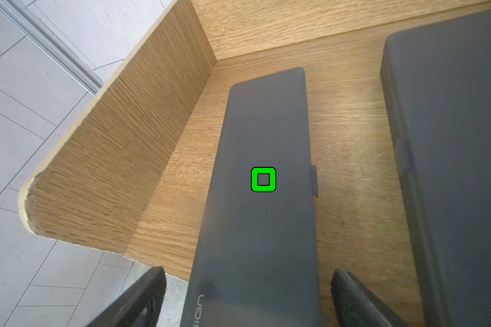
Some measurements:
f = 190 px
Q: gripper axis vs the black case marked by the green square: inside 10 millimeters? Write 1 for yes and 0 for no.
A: 0
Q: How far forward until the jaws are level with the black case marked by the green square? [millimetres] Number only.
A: 40
